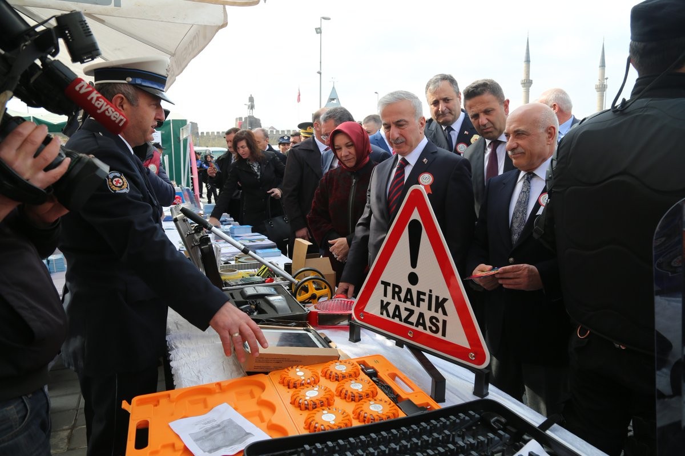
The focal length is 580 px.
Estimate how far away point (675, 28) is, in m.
1.615
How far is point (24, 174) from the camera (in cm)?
124.9
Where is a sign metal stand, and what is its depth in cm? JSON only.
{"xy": [421, 298], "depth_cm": 174.3}
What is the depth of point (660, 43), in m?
1.653
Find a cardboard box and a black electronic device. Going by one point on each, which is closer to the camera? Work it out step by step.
Cardboard box: at (289, 354), depth ≈ 168.0 cm
Black electronic device: at (292, 338), depth ≈ 189.6 cm
Compare the depths: 168.0 < 189.6
Closer to the camera: cardboard box
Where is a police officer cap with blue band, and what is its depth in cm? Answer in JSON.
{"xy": [134, 74], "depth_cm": 193.6}
